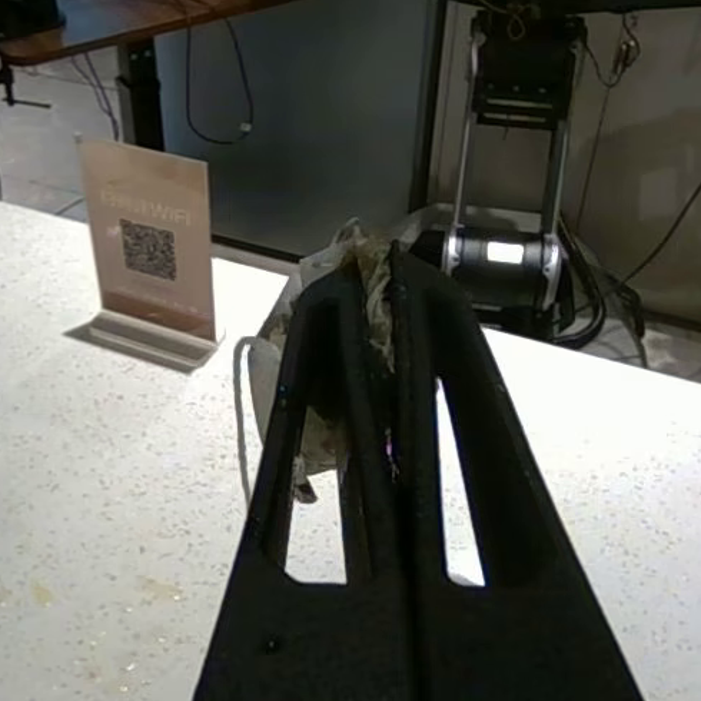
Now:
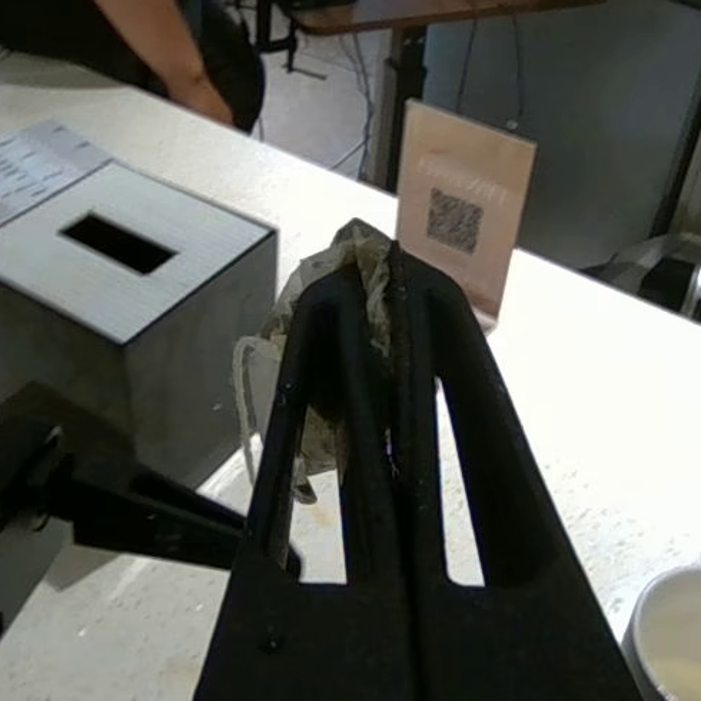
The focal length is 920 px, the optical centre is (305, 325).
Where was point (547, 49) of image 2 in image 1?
[276, 46]
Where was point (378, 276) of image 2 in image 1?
on the gripper
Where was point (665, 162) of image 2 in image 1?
[408, 140]
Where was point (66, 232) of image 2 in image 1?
out of view
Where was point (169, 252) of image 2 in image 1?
out of view
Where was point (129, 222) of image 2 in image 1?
out of view
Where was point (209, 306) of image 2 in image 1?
out of view
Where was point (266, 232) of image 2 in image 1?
out of view
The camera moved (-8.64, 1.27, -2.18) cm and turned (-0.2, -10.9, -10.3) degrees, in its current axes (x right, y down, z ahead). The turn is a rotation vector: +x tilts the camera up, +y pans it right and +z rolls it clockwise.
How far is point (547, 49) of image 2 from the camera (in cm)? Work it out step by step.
Same point in image 1: (276, 46)
Lens distortion: small
Corrected for the turn = (276, 46) rotated by (0.2, 10.9, 10.3) degrees = (503, 53)
Parallax in x = 503 - 547 = -44 px
Pixels from centre = 503 - 305 = 198 px
Depth = (focal length · move right - pixels from centre · move ahead) / parallax = (920 · (-8.64) - 198 · (-2.18)) / (-44) = (-7948.8 - (-431.64)) / (-44) = -7517.16 / (-44) = 170.8 cm
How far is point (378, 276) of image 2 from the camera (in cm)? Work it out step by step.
Same point in image 1: it moves with the camera, so can't triangulate
Depth ≈ 11.5 cm
